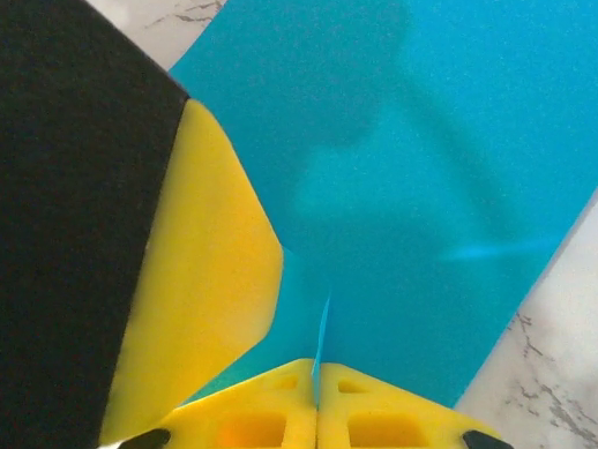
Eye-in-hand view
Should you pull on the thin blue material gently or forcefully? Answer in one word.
Gently
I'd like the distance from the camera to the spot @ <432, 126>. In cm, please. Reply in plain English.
It's roughly 10.3 cm from the lens.
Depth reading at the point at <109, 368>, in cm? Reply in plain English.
Around 4.3 cm.
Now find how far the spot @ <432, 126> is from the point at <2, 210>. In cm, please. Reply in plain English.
Around 8.7 cm, point to point.
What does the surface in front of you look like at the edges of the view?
It is a whitish surface with dark, marble-like veins.
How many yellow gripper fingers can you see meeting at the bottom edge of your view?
There are two yellow fingers meeting there.
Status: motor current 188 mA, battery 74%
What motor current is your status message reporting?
188 mA
